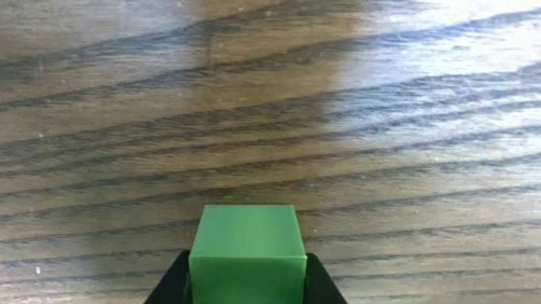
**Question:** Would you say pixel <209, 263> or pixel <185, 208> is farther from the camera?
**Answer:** pixel <185, 208>

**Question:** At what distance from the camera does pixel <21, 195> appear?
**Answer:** 10.0 cm

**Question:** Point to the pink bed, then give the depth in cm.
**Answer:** no pink bed in this image

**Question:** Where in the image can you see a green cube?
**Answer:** <248, 252>

